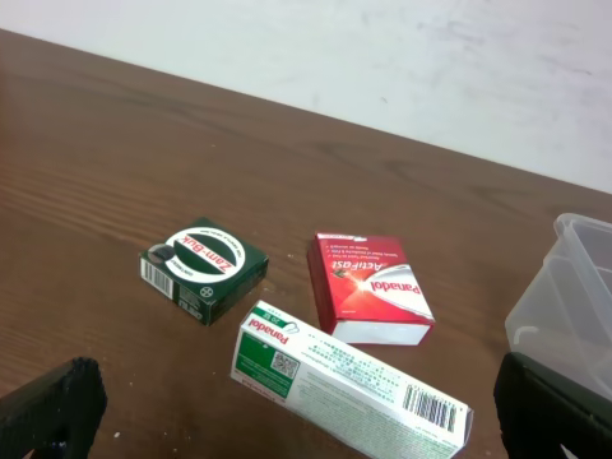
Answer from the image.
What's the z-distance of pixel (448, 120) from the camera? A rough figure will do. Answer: About 57 cm
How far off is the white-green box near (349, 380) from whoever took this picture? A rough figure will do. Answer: About 21 cm
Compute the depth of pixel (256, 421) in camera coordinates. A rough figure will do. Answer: About 23 cm
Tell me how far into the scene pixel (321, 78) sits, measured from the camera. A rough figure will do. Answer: About 56 cm
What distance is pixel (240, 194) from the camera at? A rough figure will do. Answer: About 40 cm
